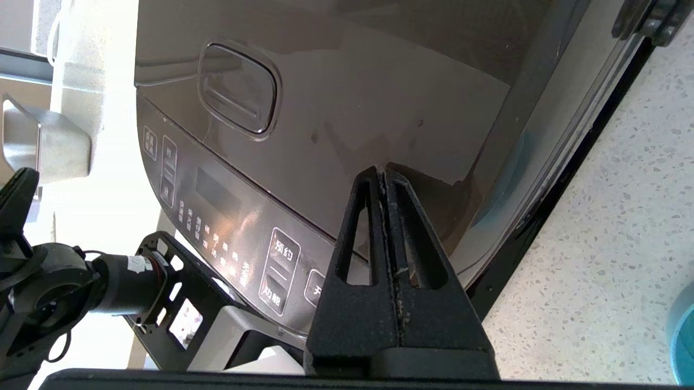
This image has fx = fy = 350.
The distance separating the latch button at pixel [239, 89] and point [634, 225] is roughly 27.5 cm.
The actual distance between point [374, 190] and point [623, 374] is close to 27.0 cm.
The latch button at pixel [239, 89] appears at a camera distance of 17.2 cm.
Taking depth into account, point [317, 278] and point [55, 45] are 113.5 cm apart.
